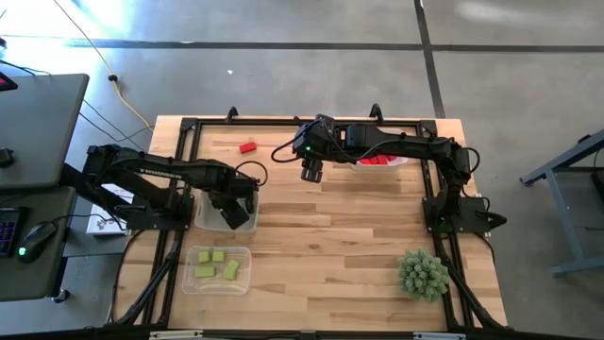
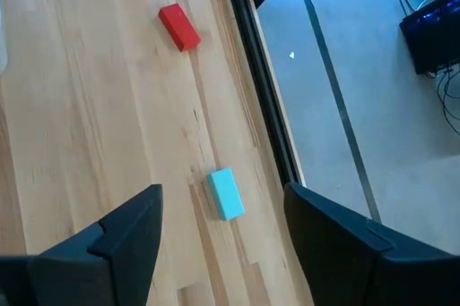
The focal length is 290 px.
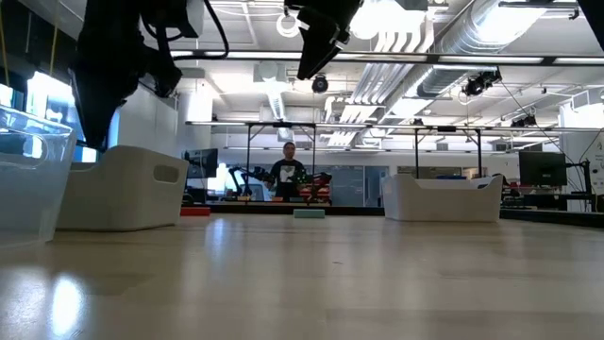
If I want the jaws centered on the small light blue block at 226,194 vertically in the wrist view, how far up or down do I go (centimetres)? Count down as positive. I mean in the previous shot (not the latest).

12.9

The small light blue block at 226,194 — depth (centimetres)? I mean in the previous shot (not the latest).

36.2

